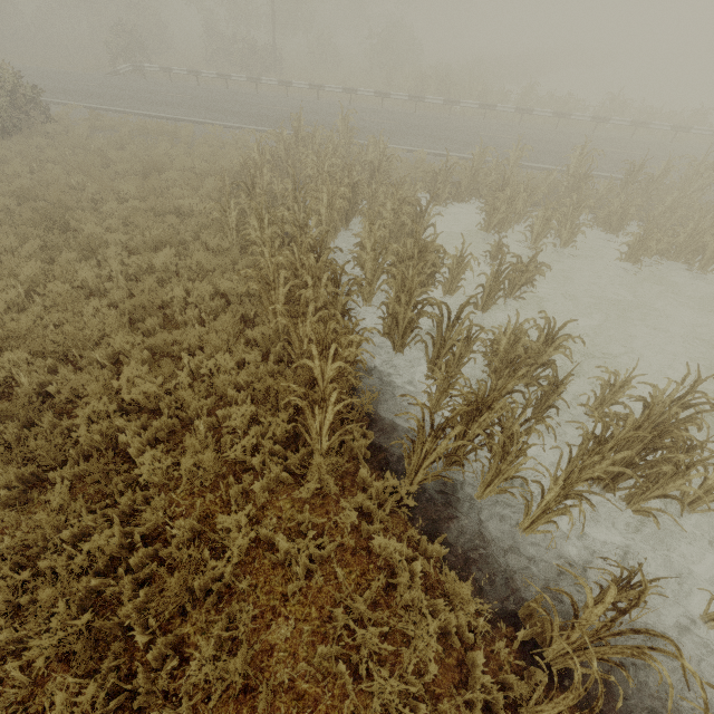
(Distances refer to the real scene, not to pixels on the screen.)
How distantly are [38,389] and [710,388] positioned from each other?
12.8 m

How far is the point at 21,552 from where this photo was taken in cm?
416

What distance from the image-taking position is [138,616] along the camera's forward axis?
338cm

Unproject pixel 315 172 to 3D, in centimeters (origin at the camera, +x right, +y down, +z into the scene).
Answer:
(-120, -531, 1027)

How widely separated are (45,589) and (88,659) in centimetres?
83

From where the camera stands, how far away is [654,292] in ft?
33.6

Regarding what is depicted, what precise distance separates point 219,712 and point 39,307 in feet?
24.0

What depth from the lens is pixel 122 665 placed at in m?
3.59

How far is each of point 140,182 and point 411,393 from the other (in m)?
11.0

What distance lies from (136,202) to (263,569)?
405 inches

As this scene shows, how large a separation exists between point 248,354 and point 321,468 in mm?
2614

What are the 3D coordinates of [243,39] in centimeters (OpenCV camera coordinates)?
(-781, -2189, 2462)

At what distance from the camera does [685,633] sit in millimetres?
4230

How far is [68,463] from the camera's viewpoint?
15.8ft

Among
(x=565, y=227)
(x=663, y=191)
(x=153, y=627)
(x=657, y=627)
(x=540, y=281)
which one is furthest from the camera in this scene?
(x=663, y=191)

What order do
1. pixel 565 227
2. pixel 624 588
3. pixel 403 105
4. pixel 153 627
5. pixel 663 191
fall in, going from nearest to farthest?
pixel 153 627 → pixel 624 588 → pixel 565 227 → pixel 663 191 → pixel 403 105

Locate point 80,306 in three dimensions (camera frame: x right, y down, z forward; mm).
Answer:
(-5178, -952, 6695)

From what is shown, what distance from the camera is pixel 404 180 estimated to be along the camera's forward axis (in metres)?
10.6

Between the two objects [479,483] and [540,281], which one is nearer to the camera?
[479,483]

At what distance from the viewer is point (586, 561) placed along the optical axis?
4691mm

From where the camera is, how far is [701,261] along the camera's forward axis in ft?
33.2

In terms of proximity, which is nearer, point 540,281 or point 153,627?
point 153,627

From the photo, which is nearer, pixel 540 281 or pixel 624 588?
pixel 624 588
